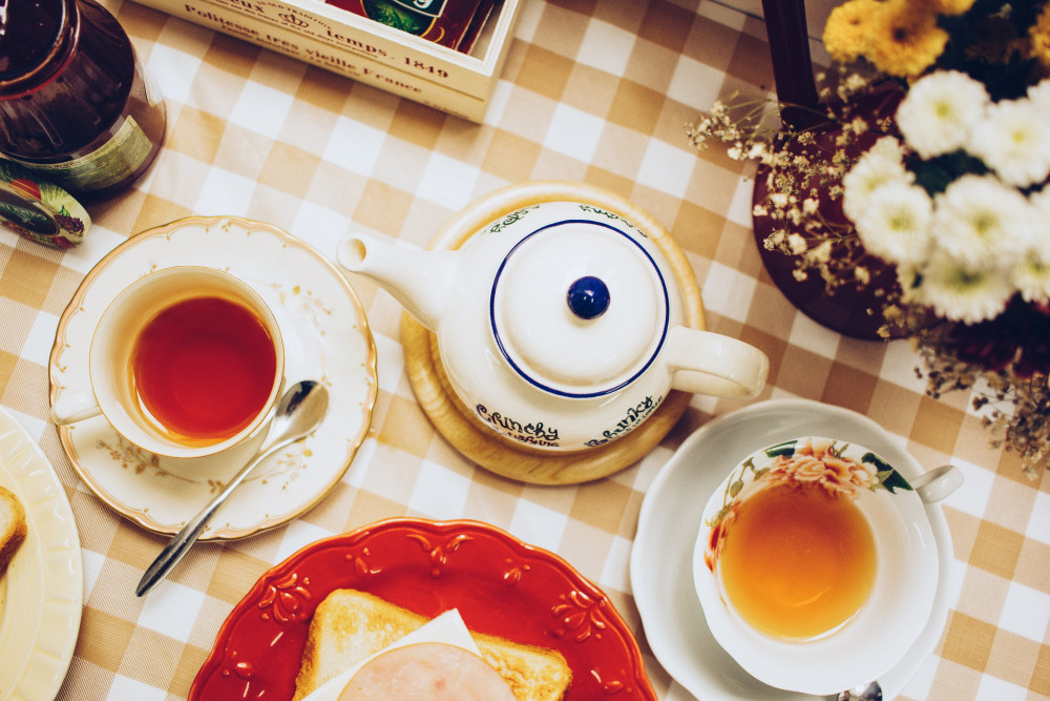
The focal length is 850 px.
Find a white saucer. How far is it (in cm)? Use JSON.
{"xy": [308, 355], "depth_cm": 40.6}
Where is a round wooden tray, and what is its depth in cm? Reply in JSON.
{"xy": [466, 420], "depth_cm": 41.9}
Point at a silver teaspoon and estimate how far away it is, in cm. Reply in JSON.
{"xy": [279, 434], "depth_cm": 39.2}
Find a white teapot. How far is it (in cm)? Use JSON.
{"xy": [560, 325], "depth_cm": 32.4}
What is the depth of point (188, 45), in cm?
43.5
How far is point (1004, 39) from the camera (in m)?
0.27
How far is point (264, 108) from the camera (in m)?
0.44
